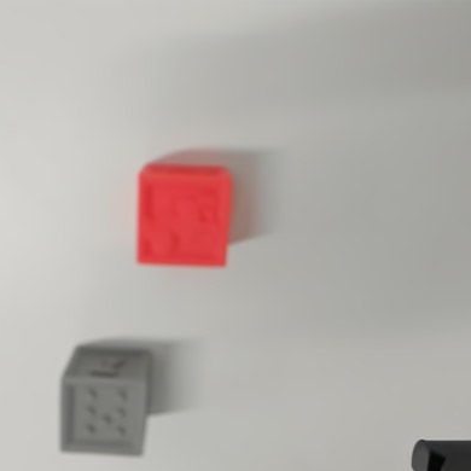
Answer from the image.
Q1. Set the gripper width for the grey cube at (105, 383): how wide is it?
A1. Around 0.055 m, I'd say.

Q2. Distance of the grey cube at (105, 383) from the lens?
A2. 0.387 m or so.

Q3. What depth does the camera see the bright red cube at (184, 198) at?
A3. The bright red cube at (184, 198) sits about 0.356 m away.

